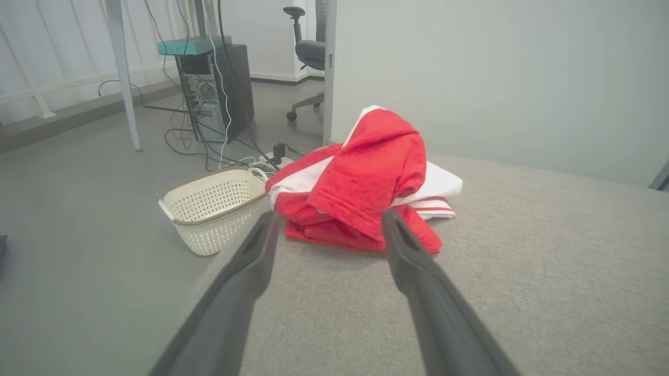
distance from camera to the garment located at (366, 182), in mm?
240
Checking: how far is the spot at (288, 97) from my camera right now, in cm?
237.3
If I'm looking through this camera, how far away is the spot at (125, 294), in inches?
30.8
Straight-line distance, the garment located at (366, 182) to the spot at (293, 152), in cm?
119.7
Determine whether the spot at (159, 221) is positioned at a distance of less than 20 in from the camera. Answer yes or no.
No.
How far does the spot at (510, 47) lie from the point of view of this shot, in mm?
610
